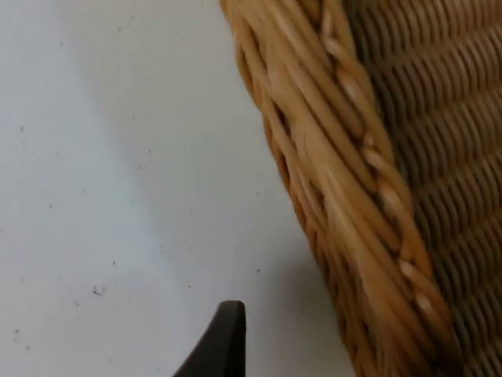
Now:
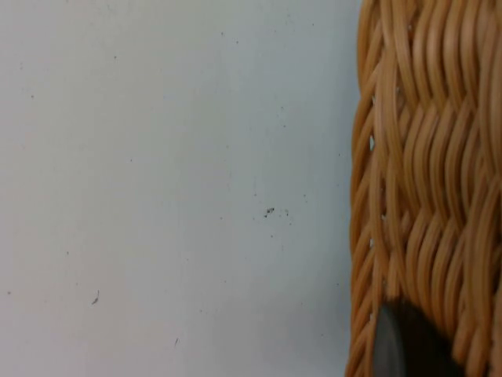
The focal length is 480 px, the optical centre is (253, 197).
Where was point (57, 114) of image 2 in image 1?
out of view
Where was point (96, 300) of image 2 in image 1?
out of view
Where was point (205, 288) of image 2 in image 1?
out of view
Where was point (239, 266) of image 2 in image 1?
out of view
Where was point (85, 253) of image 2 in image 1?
out of view
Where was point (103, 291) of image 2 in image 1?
out of view
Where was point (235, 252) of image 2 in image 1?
out of view
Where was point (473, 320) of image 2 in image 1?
on the gripper
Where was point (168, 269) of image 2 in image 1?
out of view
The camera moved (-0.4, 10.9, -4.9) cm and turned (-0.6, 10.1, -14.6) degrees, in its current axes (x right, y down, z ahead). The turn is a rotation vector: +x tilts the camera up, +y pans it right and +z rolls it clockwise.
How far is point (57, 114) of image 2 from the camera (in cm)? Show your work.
In image 1: out of view, so can't triangulate
Depth ≈ 18.8 cm
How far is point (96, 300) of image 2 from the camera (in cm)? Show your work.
In image 1: out of view, so can't triangulate
Depth ≈ 20.6 cm
